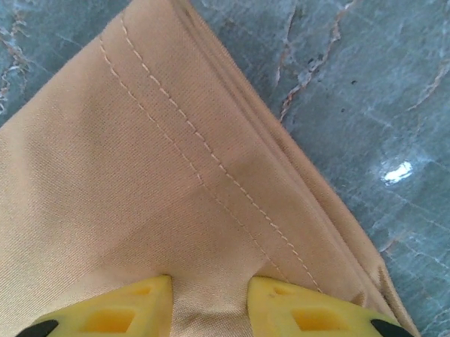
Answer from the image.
aligned with the fabric located at 147,165 within 0.7 inches? (yes/no)
Answer: no
Can you tell how far the fabric located at 147,165 is from the camera?
Answer: approx. 3.0 inches
